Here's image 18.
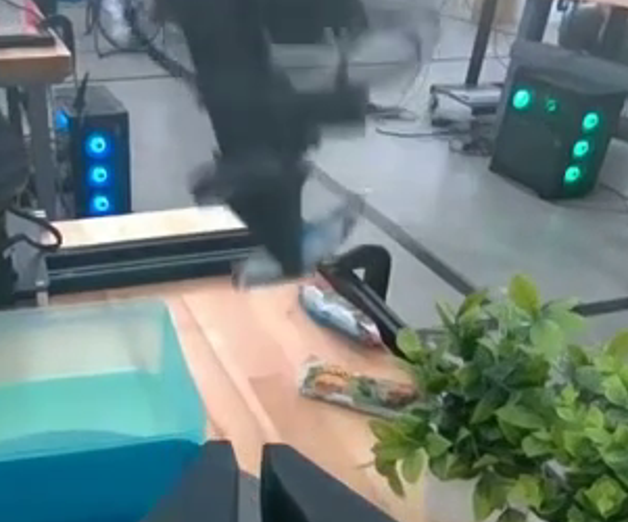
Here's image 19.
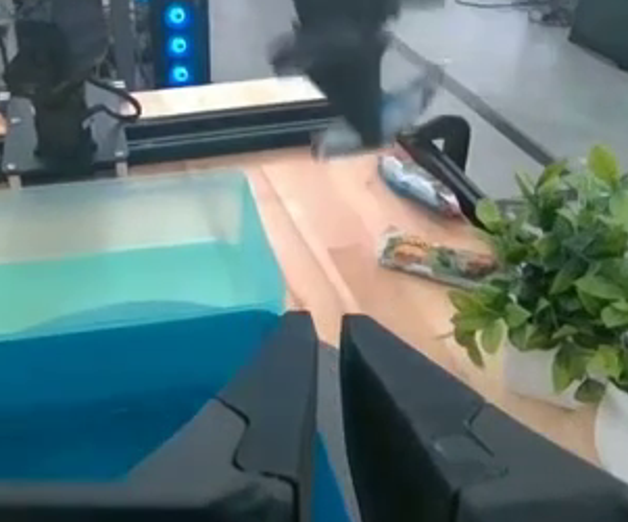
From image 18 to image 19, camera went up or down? Down
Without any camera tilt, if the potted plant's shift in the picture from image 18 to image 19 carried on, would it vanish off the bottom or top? Top
